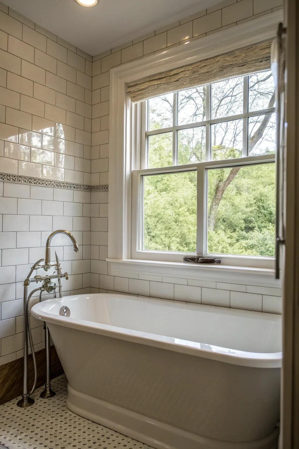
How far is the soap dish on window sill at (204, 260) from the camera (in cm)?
234.2
